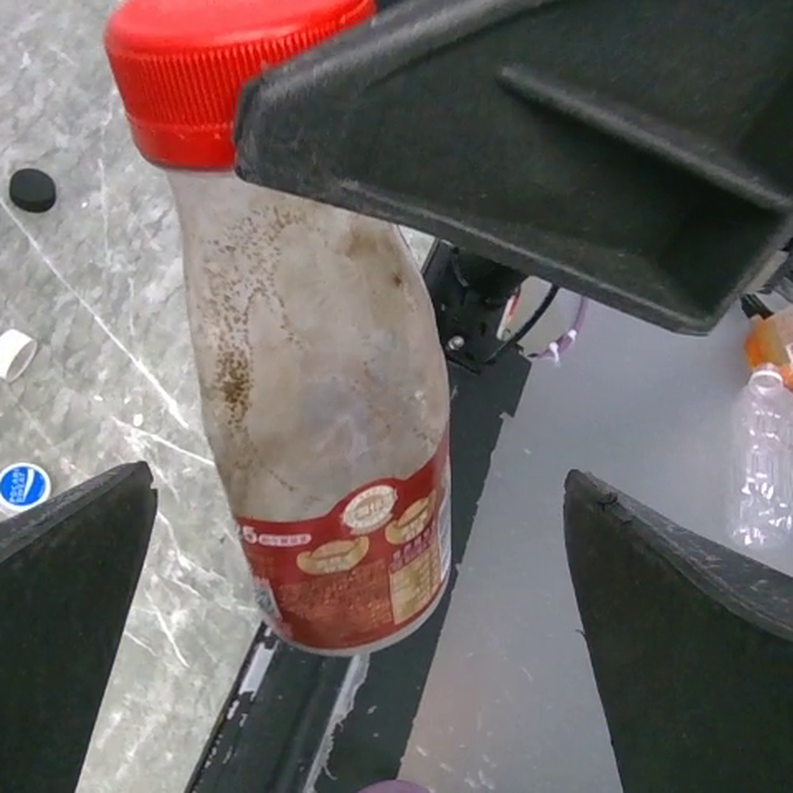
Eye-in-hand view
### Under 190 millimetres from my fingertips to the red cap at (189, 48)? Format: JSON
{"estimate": true}

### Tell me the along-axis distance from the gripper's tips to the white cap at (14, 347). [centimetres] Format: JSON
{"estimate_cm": 21.2}

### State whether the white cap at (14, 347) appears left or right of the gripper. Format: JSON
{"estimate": "left"}

